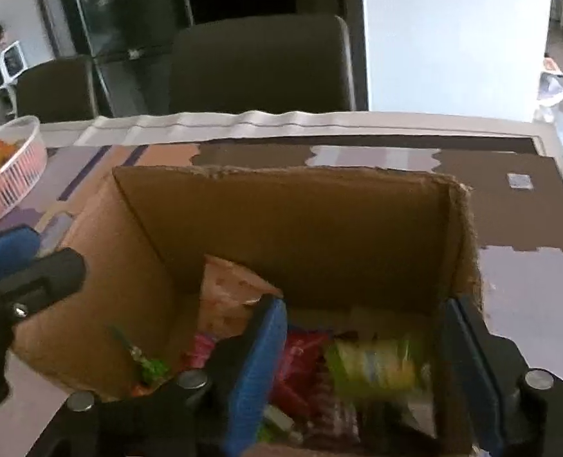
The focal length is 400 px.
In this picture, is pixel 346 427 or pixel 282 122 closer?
pixel 346 427

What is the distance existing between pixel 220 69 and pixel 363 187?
0.57 meters

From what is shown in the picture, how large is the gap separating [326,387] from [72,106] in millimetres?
805

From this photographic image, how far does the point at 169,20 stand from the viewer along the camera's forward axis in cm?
146.8

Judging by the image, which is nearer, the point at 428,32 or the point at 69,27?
the point at 428,32

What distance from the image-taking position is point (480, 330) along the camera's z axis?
85 millimetres

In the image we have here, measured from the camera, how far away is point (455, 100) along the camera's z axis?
47.25 inches

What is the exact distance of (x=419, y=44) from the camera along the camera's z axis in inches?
43.50

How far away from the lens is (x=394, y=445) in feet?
0.74

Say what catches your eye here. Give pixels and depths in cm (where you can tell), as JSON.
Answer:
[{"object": "box", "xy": [295, 217], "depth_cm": 24.1}, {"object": "green snack packet", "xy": [376, 365]}]

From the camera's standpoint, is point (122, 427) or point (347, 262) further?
point (347, 262)

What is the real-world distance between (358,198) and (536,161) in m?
0.33

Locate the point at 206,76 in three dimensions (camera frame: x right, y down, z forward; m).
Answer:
(-0.149, -0.278, 0.700)

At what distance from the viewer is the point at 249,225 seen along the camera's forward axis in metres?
0.26

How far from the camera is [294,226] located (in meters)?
0.25

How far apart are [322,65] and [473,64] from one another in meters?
0.76

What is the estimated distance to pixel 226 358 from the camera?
3.60 inches

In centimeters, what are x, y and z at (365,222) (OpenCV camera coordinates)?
(4.9, -0.4, 22.8)
